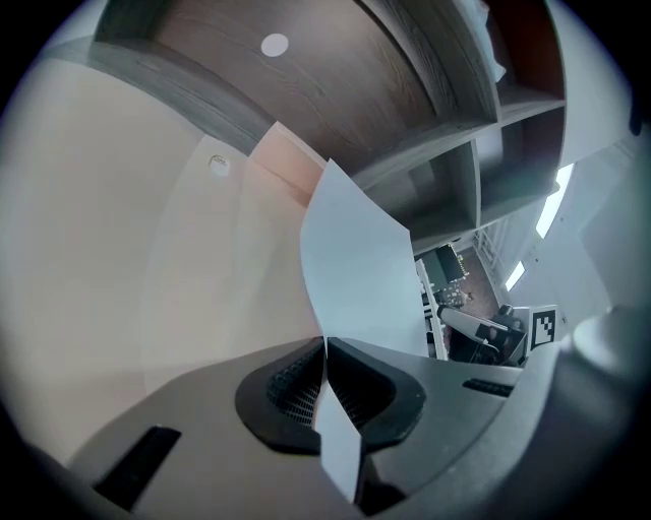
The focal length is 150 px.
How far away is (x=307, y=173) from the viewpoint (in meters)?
0.175

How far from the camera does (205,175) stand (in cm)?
10.1

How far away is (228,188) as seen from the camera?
0.117m

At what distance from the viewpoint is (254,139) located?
170 millimetres

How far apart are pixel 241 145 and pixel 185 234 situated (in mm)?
139

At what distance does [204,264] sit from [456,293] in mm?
2523

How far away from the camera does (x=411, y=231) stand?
43.0 centimetres

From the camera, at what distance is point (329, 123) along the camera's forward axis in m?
0.253

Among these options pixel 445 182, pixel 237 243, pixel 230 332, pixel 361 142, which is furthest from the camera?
pixel 445 182

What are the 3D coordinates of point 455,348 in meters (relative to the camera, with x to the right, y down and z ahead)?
(0.204, 0.136, 0.178)

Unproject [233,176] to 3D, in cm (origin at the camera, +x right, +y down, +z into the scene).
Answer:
(-8.8, -8.4, 12.5)

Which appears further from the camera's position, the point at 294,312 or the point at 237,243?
the point at 294,312

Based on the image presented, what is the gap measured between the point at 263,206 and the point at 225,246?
63mm

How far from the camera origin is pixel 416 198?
391 millimetres

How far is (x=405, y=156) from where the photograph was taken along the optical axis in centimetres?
21.2

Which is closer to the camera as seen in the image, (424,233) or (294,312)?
(294,312)

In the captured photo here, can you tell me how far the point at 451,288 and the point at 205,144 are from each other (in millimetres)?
2528
